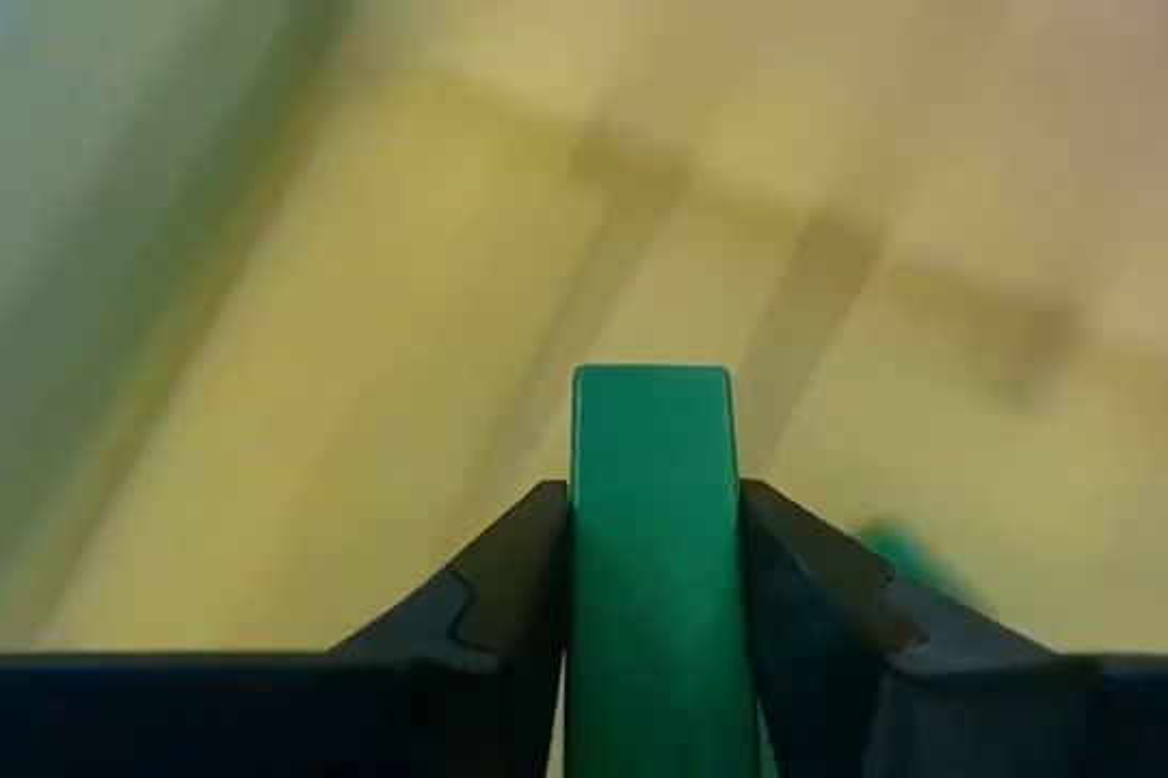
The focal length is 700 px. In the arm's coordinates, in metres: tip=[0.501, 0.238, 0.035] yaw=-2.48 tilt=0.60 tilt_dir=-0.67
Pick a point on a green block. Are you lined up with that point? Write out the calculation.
Green block: pixel (649, 550)
Where the gripper would land if lowered vertically: (653, 517)
Gap right in the picture ≈ 0.001 m
Gap up in the picture ≈ -0.006 m
Picture right, in the arm's axes = (cos(yaw), sin(yaw)) = (cos(-2.48), sin(-2.48)) = (-0.789, -0.614)
Picture up, in the arm's axes = (-sin(yaw), cos(yaw)) = (0.614, -0.789)
Move = gap right * picture right + gap up * picture up = 0.001 * (-0.789, -0.614) + (-0.006) * (0.614, -0.789) = (-0.004, 0.004) m
Goal = tip + move = (0.501, 0.238) + (-0.004, 0.004) = (0.497, 0.242) m
Distance to move = sqrt((-0.004)^2 + 0.004^2) = 0.006 m
Lined up (within 0.02 m)? 0.006 < 0.02, so yes
